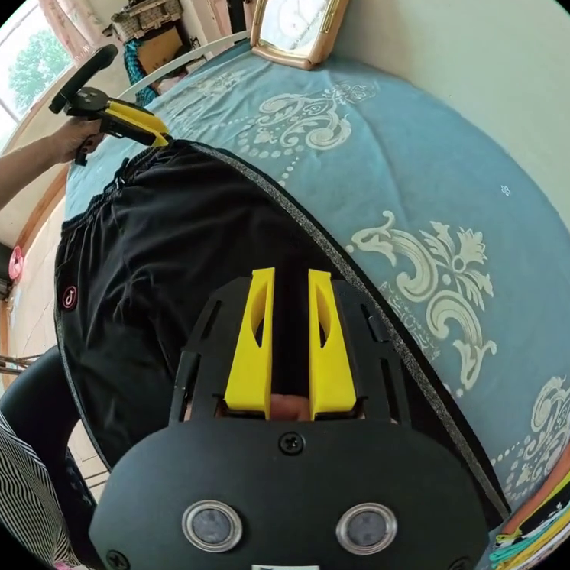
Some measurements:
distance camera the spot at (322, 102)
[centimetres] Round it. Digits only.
32
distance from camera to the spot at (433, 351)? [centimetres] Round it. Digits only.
19
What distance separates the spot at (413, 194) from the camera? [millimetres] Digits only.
237
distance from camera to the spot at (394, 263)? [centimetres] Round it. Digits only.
22
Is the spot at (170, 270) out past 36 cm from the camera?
No
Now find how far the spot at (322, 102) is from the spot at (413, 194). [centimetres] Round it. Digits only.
26
